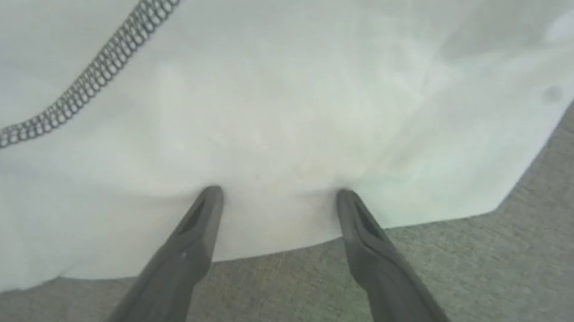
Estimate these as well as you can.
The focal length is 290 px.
1. At what distance from the camera does the spot at pixel (x=520, y=168) appear? Round it. Tell me briefly.
It's roughly 11cm from the lens.
2. In this picture, how far from the camera is the spot at pixel (x=246, y=42)? Round it. Tell me briefly.
About 10cm from the camera.
3. The spot at pixel (x=265, y=64) — depth? Round it. Tell me briefly.
It's about 10cm away.
4. Estimate the real-world distance between the spot at pixel (x=535, y=243) and the spot at pixel (x=239, y=274). Round it. Tell me briefly.
That's roughly 10cm.
5. The spot at pixel (x=233, y=316) — depth? Round it. Tell me briefly.
Maybe 10cm.
6. How far apart are the spot at pixel (x=233, y=316) and the spot at pixel (x=265, y=64) in real space, point to point? Round it. Tell me briefly.
9cm or so.
7. what is distance between the spot at pixel (x=453, y=79) and the spot at pixel (x=520, y=168)
Round it. Tell me briefly.
I'd say 4cm.
